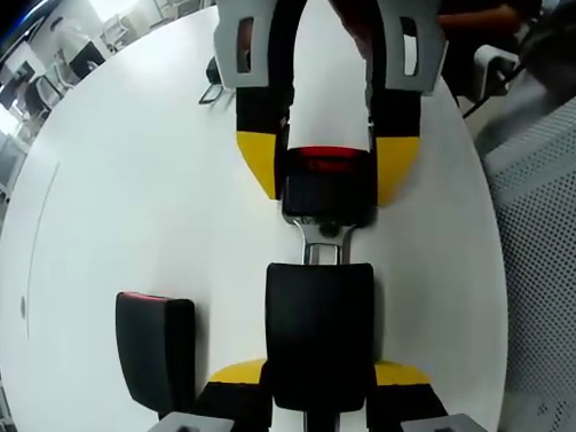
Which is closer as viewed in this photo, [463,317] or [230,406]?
[230,406]

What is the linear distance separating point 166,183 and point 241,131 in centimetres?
9.6

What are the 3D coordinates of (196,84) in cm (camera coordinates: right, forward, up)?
(-10.2, 22.4, 14.4)

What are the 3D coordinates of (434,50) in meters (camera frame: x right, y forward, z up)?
(0.058, 0.071, 0.073)

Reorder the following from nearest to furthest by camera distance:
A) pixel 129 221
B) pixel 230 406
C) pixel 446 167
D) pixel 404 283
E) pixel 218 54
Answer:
pixel 230 406 → pixel 218 54 → pixel 404 283 → pixel 446 167 → pixel 129 221

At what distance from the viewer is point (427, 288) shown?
118mm

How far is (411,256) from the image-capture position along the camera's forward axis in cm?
12.7

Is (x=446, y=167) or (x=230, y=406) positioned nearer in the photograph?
(x=230, y=406)

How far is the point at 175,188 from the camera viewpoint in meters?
0.172

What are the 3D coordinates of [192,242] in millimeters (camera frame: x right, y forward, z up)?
(-64, 153, -16)

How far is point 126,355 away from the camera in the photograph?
0.103 metres

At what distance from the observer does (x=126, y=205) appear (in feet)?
0.584

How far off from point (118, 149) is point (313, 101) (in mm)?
207

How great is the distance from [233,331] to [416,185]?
14.7cm

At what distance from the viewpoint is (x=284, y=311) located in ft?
0.336

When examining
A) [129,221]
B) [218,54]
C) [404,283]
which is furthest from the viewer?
[129,221]

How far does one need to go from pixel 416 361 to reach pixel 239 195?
5.91 inches

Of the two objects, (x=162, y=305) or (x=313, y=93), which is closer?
(x=162, y=305)

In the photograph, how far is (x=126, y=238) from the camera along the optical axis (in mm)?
165

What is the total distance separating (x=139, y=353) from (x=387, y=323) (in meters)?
0.143

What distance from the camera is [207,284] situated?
0.141 metres

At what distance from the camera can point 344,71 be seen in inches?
7.65

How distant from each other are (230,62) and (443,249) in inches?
6.08
